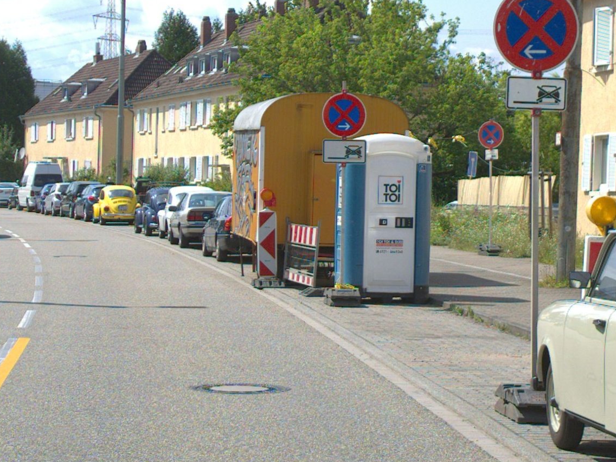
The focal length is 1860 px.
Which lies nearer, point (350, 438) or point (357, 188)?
point (350, 438)

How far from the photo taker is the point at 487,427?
12550 mm

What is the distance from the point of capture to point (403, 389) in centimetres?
1477

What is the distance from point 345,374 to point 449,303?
9.72 meters

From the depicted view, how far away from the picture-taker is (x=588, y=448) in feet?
36.4

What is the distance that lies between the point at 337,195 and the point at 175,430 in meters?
13.2

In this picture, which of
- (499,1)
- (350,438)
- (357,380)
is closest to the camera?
(350,438)

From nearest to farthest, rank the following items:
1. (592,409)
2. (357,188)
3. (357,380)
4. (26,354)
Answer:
(592,409) → (357,380) → (26,354) → (357,188)

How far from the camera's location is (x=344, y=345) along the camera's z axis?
18756mm

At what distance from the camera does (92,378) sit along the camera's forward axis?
50.1 feet

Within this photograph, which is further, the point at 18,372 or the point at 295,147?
the point at 295,147

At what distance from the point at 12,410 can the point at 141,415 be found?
0.94 m

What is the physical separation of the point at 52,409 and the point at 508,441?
11.0 ft

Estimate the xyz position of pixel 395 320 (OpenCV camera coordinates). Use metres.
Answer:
(1.05, 1.07, 22.40)

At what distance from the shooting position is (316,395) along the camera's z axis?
14.3 metres

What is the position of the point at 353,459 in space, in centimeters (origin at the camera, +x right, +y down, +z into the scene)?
(27, 132, 1087)

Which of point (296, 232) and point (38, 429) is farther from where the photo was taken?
point (296, 232)

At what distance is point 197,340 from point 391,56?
5271 cm

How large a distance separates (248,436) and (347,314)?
11.4m

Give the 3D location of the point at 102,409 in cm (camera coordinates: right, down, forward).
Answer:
(-145, 125, 1308)

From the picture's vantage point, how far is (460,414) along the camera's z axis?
13.2m

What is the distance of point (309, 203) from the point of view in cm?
2960

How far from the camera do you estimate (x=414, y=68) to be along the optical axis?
254 ft
